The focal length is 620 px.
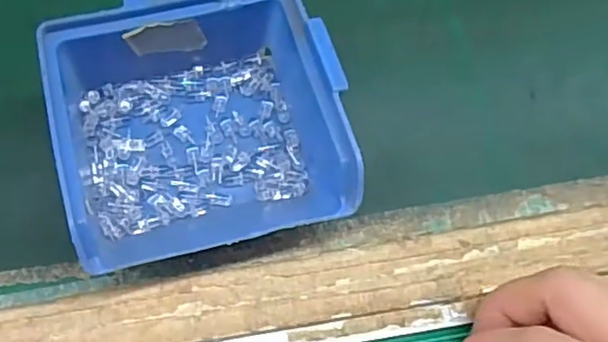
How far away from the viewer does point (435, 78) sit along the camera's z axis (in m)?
0.291

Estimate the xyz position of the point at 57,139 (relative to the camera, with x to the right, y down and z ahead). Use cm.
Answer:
(-8.5, -1.1, 20.1)

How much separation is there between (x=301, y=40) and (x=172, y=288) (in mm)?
108

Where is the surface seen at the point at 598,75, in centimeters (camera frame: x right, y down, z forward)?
(13.1, -4.4, 30.5)

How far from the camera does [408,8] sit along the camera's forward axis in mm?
302

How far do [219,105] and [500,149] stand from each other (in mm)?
122

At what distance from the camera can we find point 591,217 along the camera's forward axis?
10.84 inches

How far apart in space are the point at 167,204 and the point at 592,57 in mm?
208

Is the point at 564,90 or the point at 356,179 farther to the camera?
the point at 564,90

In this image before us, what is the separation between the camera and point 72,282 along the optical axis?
9.06 inches

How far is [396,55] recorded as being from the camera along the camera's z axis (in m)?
0.293

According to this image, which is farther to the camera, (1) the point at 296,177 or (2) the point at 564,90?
(2) the point at 564,90

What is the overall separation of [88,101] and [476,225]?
0.553 ft

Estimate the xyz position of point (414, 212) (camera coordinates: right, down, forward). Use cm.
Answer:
(4.3, 1.7, 26.3)

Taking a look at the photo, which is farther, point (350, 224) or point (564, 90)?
point (564, 90)

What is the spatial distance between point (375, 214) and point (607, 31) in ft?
0.492

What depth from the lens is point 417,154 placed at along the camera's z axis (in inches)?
10.83

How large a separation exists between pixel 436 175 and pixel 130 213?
0.129 metres

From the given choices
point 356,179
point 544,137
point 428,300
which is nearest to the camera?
point 356,179

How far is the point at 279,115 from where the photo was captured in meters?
0.268

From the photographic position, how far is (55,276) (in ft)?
0.754

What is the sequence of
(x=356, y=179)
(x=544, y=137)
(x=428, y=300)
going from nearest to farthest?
(x=356, y=179) < (x=428, y=300) < (x=544, y=137)

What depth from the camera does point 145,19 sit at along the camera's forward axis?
230 millimetres
